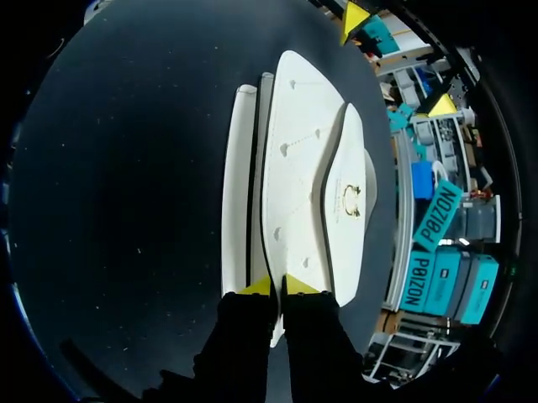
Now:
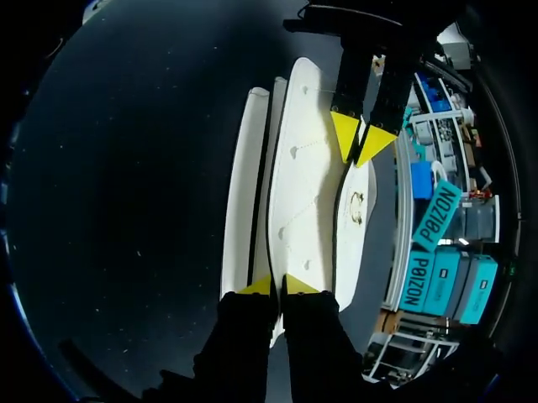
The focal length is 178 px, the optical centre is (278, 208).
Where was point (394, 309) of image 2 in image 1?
[395, 309]
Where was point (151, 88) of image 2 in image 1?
[151, 88]
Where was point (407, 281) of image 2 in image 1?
[407, 281]
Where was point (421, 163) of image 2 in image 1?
[422, 163]
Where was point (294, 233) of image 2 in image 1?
[293, 232]
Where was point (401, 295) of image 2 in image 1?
[402, 296]
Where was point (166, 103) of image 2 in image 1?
[166, 103]
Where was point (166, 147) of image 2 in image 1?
[165, 146]
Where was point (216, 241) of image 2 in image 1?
[215, 240]
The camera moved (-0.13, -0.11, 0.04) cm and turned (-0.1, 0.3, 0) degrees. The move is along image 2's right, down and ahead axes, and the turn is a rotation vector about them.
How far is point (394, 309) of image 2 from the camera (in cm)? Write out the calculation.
Match in image 1: (395, 309)
Lens distortion: too large to triangulate
Depth by eye ≈ 70.0 cm
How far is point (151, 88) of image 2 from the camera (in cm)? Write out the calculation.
Match in image 1: (151, 88)
Lens distortion: too large to triangulate
Depth by eye ≈ 8.4 cm
